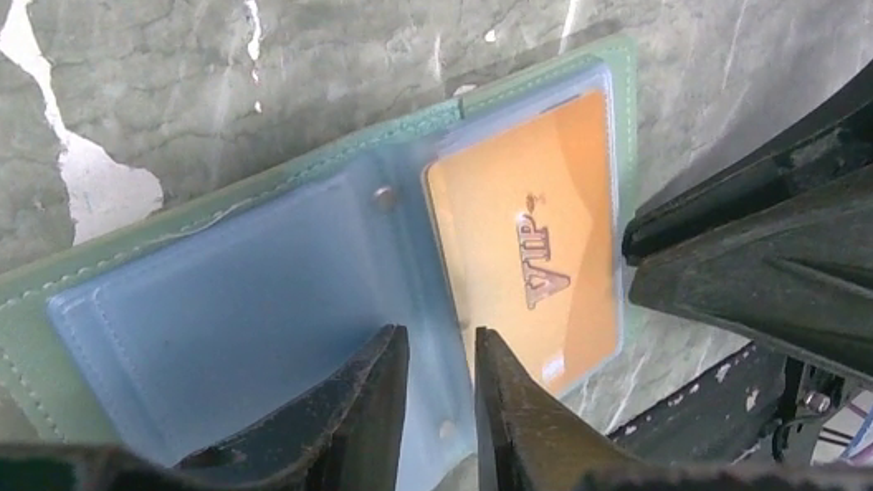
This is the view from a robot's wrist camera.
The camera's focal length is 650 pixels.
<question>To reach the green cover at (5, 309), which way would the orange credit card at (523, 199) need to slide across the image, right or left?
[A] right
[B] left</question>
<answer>B</answer>
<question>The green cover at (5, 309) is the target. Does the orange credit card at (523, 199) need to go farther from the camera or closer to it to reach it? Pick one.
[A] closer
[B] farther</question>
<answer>A</answer>
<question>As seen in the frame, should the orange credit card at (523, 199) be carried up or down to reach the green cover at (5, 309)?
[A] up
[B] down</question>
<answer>B</answer>
